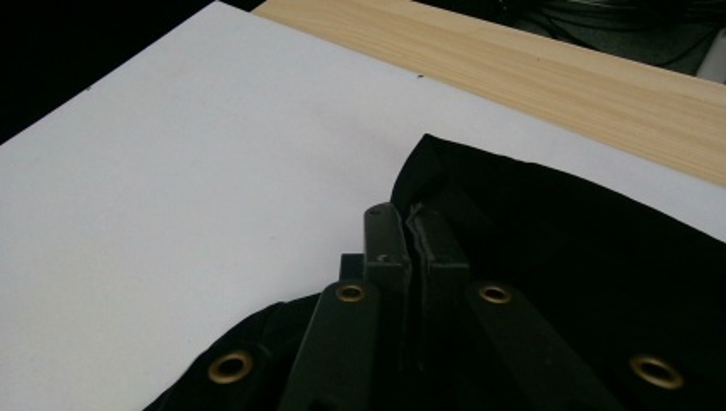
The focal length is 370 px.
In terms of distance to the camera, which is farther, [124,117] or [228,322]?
[124,117]

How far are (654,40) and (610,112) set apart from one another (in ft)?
4.295

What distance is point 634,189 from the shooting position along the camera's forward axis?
161 millimetres

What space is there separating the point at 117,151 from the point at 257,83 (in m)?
0.094

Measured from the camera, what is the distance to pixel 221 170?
20.2 centimetres

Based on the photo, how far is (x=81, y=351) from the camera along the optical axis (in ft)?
0.513

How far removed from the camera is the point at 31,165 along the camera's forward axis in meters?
0.228

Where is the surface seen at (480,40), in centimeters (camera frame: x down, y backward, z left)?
(-11.8, -26.5, -8.4)

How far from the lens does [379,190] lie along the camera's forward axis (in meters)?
0.180

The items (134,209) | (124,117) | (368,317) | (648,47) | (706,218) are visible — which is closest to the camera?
(368,317)

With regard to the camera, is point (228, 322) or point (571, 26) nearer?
point (228, 322)

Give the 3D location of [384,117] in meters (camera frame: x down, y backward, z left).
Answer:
(-0.049, -0.206, -0.012)

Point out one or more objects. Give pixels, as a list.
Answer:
- trousers [548, 223]

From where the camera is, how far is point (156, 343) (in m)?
0.154

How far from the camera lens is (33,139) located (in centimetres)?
24.1

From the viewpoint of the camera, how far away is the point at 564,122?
0.214 meters

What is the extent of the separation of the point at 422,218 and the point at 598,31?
4.849 ft

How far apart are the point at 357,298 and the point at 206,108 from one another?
20.6cm
